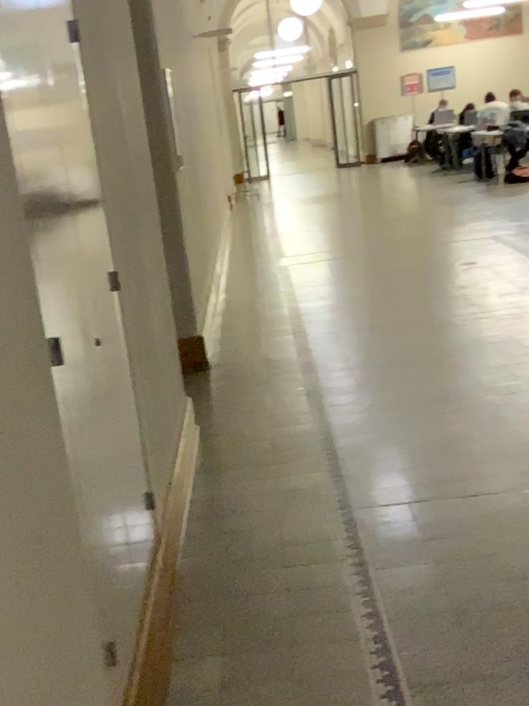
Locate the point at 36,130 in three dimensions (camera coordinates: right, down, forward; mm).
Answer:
(-551, -535, 2738)

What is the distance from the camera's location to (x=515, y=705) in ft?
9.13

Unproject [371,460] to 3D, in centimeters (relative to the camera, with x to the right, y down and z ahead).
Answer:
(45, 45, 476)

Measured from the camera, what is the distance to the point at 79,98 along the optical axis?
2.92 metres

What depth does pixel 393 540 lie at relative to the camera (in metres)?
3.91

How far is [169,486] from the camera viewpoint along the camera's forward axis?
12.3 feet

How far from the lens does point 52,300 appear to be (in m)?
2.53

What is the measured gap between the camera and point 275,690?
3.00m

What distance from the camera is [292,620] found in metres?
3.41

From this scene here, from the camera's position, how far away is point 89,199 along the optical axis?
9.13 ft

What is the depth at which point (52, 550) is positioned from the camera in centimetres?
213
